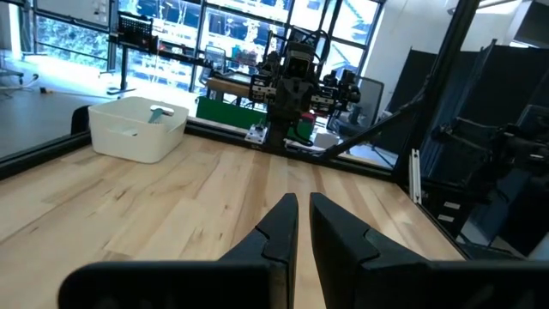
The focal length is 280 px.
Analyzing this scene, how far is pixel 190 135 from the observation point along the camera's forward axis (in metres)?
0.743

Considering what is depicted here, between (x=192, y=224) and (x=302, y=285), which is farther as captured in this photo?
(x=192, y=224)

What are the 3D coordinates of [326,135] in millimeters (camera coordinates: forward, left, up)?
(3362, -594, 269)

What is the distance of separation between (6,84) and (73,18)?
1.363m

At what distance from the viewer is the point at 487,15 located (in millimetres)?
3636

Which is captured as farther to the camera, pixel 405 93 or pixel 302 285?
pixel 405 93

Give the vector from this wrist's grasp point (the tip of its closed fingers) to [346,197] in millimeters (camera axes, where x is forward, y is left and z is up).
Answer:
(493, -139, -68)

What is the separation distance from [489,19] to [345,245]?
4.850m

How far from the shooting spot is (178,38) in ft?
13.254

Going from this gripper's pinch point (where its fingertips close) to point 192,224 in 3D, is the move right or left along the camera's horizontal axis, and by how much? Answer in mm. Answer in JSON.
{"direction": "left", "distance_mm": 128}

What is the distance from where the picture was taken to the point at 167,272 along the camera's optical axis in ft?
0.114

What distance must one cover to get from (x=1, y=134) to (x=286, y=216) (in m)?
3.159

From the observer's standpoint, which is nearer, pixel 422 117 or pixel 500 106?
pixel 422 117

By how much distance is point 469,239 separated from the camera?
265.4 centimetres

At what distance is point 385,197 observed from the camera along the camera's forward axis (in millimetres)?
657

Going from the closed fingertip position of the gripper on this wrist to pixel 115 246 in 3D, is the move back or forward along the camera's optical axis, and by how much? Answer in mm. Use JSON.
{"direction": "forward", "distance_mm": 204}

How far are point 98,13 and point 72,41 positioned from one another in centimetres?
60.2

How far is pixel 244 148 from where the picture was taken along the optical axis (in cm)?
74.9

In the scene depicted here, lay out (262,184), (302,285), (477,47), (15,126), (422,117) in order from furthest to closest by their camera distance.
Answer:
(477,47) > (15,126) > (422,117) > (262,184) > (302,285)

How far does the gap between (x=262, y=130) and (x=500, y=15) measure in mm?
4274

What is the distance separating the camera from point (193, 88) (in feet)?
13.915

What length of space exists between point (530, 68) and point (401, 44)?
2.019 metres

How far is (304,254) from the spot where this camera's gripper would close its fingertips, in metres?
0.299

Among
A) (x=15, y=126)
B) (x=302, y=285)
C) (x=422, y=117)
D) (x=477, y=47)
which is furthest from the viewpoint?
(x=477, y=47)

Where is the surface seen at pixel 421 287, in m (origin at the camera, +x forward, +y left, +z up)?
(0.037, -0.019, -0.017)

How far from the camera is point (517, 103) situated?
2.393 meters

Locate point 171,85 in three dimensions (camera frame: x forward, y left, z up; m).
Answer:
(4.219, 1.602, 1.097)
